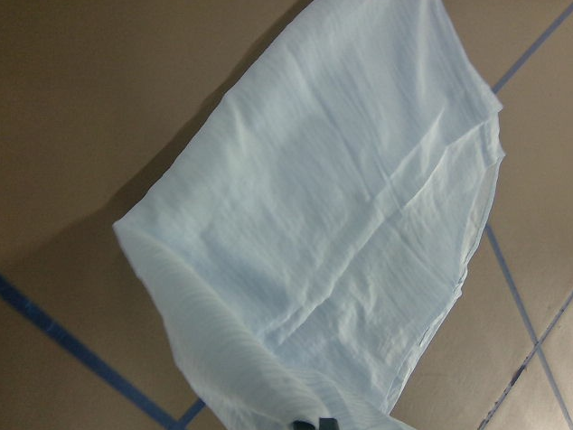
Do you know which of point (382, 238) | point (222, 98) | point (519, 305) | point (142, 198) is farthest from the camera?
point (519, 305)

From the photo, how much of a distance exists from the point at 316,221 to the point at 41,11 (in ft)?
0.852

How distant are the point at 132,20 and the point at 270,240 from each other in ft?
0.643

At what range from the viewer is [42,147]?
27.5 cm

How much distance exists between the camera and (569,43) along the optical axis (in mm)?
567

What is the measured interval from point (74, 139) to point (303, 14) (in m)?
0.211

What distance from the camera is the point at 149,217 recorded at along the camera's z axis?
1.011 ft

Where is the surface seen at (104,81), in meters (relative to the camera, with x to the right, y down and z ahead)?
(-0.125, -0.091, 0.288)

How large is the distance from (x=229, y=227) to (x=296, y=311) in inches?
4.14

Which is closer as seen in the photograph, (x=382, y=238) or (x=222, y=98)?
(x=222, y=98)

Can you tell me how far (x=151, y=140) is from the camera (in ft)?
1.009

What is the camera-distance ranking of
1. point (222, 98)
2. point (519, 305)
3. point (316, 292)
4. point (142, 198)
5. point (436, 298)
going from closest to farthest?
point (142, 198) → point (222, 98) → point (316, 292) → point (436, 298) → point (519, 305)

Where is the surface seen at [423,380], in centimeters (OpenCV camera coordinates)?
(16.7, 20.2, 51.1)

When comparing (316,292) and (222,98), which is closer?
(222,98)

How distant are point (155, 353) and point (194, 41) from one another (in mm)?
241

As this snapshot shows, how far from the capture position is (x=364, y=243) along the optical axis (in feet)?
1.395

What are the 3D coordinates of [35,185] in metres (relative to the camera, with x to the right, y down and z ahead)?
(-0.165, -0.019, 0.276)

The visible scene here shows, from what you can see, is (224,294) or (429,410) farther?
(429,410)

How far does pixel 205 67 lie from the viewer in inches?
12.65

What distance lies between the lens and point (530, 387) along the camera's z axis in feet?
2.120

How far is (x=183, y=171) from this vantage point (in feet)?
1.043

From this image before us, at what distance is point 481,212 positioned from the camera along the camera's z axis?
0.519 m

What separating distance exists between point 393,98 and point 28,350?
0.378 meters
